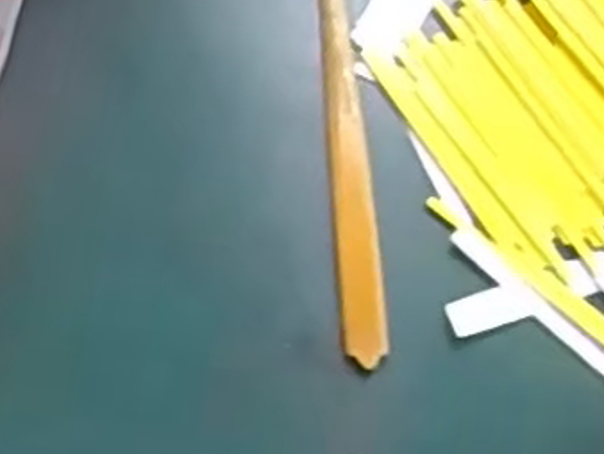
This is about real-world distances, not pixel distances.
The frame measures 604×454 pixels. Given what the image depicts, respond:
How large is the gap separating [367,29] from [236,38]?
6.0 centimetres

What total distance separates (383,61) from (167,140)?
0.357ft

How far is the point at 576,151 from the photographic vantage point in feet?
1.723

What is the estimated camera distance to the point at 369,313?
1.575 feet

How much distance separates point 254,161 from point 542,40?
149 mm

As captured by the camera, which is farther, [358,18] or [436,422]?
[358,18]

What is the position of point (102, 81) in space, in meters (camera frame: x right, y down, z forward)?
(-0.083, -0.061, 0.496)

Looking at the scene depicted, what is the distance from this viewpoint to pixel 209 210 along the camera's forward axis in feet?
1.598

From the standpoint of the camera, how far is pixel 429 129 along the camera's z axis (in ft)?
1.728

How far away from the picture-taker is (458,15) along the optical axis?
54.8 cm

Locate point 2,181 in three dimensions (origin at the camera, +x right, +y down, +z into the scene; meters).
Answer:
(-0.120, -0.018, 0.478)

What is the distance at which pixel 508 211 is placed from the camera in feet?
1.666

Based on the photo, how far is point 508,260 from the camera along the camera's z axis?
499mm

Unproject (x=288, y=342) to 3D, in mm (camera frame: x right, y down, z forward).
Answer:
(-5, 46, 478)

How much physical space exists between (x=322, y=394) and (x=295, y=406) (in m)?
0.012

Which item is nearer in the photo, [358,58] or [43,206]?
[43,206]

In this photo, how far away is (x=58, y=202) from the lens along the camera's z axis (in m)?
0.480

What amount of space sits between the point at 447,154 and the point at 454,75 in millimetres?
41

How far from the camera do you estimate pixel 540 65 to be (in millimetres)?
544

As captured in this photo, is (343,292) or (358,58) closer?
(343,292)

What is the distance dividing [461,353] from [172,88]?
16.2 cm
